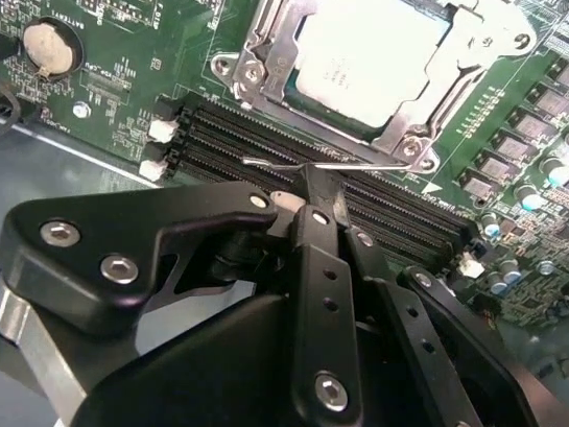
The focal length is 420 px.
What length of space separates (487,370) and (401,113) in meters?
0.098

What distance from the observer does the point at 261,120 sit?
0.580 feet

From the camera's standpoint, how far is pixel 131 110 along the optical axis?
18.4cm

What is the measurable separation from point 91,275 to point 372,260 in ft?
0.250

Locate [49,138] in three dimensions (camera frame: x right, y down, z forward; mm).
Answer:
(-110, -35, 192)

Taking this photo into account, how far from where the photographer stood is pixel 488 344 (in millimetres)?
104

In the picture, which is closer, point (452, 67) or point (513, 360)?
point (513, 360)

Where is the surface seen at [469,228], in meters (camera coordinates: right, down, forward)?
(0.085, 0.007, 0.188)

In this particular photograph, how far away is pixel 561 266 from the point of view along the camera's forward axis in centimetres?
20.2

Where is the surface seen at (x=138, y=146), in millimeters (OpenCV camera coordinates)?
(-69, -32, 195)

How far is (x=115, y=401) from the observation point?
0.057 meters

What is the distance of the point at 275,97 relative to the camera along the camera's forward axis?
0.537 feet

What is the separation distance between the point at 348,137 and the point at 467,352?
0.097 m

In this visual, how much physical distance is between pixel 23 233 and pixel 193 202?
0.038 m

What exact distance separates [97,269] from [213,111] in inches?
4.61

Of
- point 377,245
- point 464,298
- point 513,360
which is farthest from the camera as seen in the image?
point 464,298

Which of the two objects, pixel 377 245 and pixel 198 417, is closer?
pixel 198 417

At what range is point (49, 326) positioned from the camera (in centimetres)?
6.9

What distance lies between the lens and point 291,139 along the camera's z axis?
0.180 m

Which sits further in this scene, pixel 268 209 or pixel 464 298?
pixel 464 298

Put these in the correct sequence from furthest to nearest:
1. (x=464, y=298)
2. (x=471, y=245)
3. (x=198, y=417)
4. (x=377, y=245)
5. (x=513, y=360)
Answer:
(x=464, y=298), (x=471, y=245), (x=377, y=245), (x=513, y=360), (x=198, y=417)

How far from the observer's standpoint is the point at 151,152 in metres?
0.174

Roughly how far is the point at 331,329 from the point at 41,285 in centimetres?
5.1
